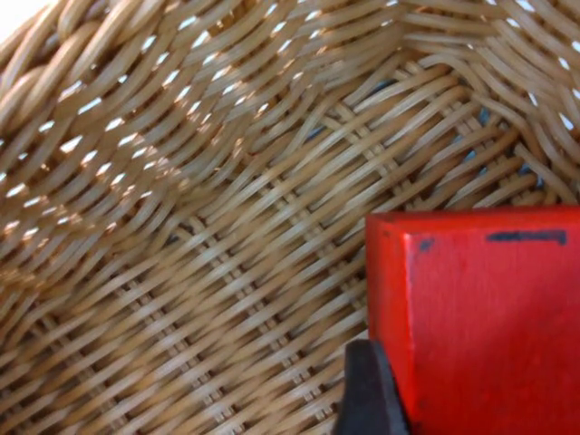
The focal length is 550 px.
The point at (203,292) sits 15 cm from the camera.
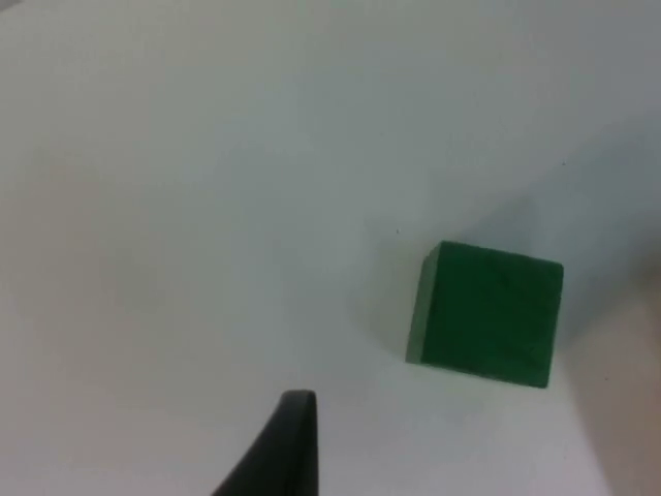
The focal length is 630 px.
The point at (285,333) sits 29 cm from the camera.
